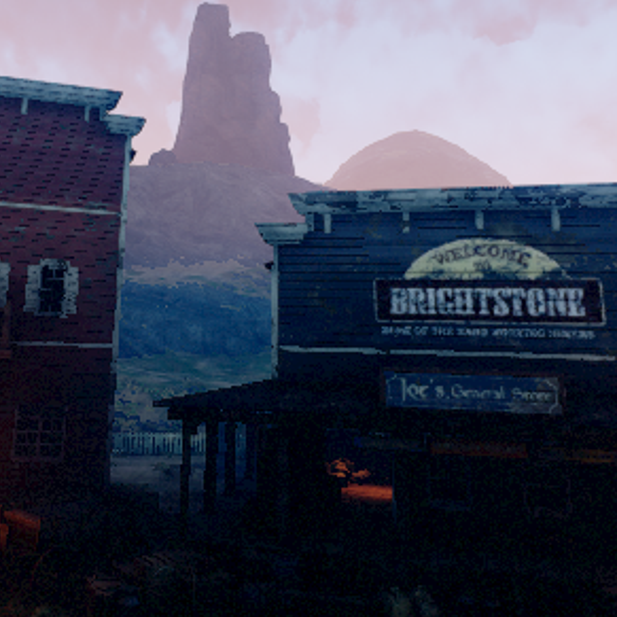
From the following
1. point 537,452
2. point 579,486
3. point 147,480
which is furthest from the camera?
point 147,480

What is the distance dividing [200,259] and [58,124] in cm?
5505

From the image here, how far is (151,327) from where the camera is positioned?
56176mm

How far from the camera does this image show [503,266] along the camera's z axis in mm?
16928

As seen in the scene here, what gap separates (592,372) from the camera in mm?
16576

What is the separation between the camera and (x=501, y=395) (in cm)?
1483

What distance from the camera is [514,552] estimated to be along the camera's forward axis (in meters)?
16.0

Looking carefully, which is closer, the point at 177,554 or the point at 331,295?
the point at 177,554

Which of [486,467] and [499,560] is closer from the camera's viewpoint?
[499,560]

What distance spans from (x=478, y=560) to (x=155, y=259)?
201 ft

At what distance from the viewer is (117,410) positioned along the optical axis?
39.6m

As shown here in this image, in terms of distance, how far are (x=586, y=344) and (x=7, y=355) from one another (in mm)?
13349

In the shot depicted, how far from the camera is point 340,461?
23.7 m

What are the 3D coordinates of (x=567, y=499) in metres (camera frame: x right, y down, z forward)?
(5.37, 3.85, 16.49)

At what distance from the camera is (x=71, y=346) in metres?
19.6

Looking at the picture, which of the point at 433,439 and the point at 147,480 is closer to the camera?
the point at 433,439

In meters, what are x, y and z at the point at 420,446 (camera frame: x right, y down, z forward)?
(2.15, 2.62, 14.96)

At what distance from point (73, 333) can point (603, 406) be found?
533 inches

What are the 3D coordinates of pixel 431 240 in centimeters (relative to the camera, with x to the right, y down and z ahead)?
(291, -179, 1716)

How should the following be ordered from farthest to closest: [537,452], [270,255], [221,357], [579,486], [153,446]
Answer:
[270,255] → [221,357] → [153,446] → [579,486] → [537,452]

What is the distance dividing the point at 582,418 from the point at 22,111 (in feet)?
54.7

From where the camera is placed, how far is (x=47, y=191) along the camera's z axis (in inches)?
766

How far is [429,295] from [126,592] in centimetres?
919
